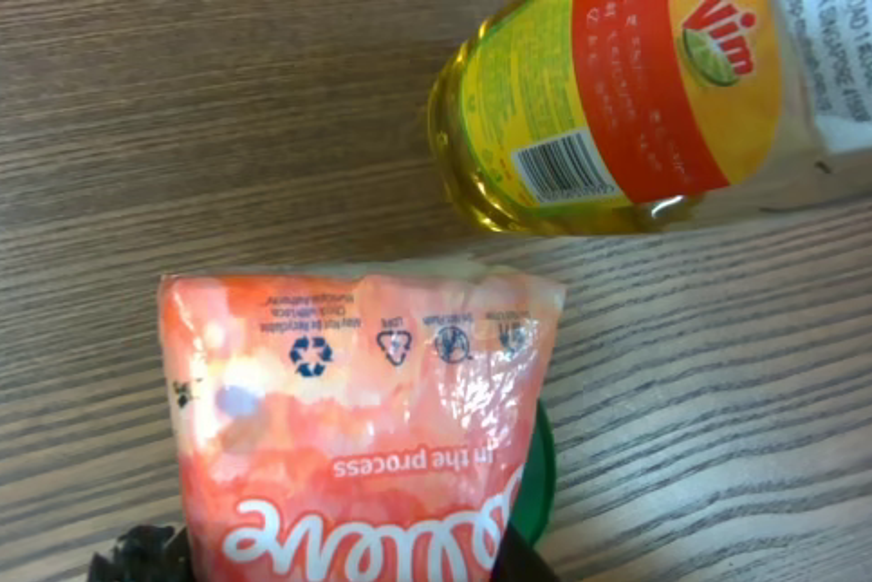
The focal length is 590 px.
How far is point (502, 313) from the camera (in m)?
0.071
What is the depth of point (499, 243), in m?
0.197
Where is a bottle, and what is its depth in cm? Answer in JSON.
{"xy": [638, 116], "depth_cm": 10.5}
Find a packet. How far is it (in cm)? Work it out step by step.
Pixel: (358, 371)
Opposite edges: (179, 457), (525, 453)
Span in the image = √((525 − 179)² + (457 − 453)²) = 346 px
Actual span ≈ 4.2 cm
Depth = focal length × actual span ÷ span in the image = 590 × 4.2 ÷ 346 = 7.2 cm
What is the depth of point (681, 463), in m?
0.225
